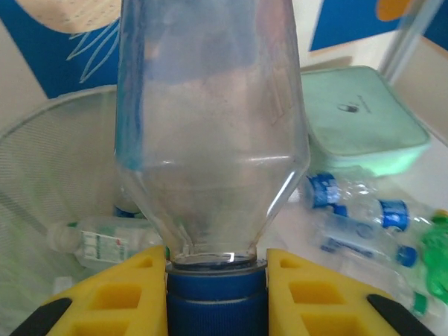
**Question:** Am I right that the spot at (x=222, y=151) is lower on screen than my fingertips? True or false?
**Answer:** False.

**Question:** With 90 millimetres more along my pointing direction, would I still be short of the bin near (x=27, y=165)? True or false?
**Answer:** true

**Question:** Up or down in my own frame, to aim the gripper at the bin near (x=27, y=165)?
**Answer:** Move the gripper down.

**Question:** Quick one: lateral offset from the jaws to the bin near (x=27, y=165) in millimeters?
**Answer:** Should be 216 millimetres left.

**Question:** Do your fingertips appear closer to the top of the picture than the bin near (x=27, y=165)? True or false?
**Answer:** False.

